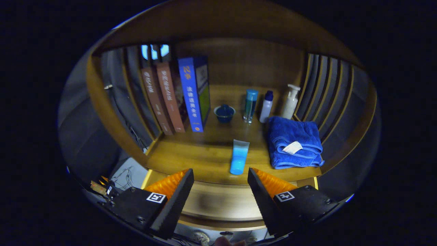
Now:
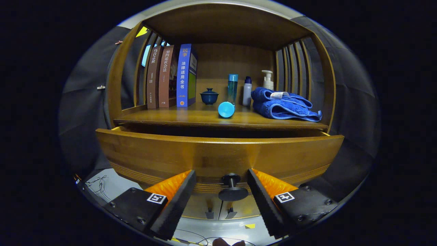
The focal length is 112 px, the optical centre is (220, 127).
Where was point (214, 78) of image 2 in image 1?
[230, 84]
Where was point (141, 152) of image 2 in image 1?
hidden
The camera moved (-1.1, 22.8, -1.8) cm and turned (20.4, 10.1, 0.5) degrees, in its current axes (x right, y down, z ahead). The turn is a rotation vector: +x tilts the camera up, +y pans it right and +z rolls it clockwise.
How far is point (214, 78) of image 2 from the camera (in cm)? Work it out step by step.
In image 1: (230, 84)
Lens distortion: too large to triangulate
Estimated depth ≈ 47.5 cm
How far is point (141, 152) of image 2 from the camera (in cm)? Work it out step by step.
In image 1: hidden, so can't triangulate
Estimated depth ≈ 12.2 cm
